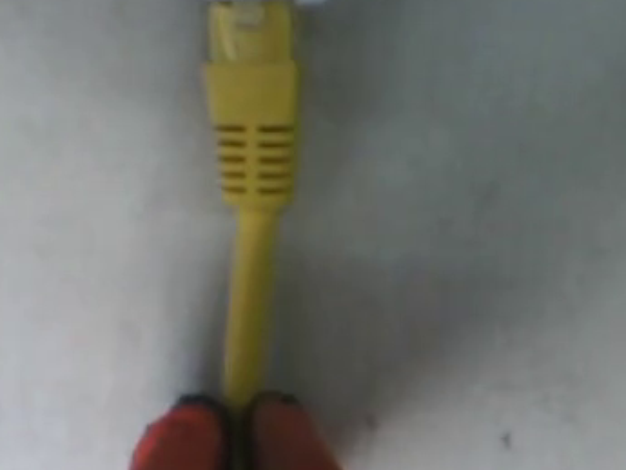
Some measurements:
<question>Along the viewing direction, how far away is the surface at (616, 432), in centimeters? Number only.</question>
<answer>12.6</answer>
<question>How far does the camera sit from the surface at (220, 287), in centimeters? Number only.</question>
<answer>12.5</answer>
<question>Please report the distance between the lens and the surface at (58, 296). Use centimeters. Number only.</question>
<answer>12.7</answer>
<question>Estimate how far from the lens the surface at (40, 213) is. Use centimeters. Number only.</question>
<answer>12.5</answer>
<question>The surface at (554, 200) is how far from the camera, in centimeters? Number only.</question>
<answer>12.2</answer>
<question>Range to the surface at (247, 360), in centimeters? Number only.</question>
<answer>11.7</answer>
<question>How far is the surface at (220, 287) to the surface at (58, 296), in centimeters? Number only.</question>
<answer>2.4</answer>
<question>Give me the range from the camera to the surface at (311, 225). Use centimeters. Number only.</question>
<answer>12.4</answer>
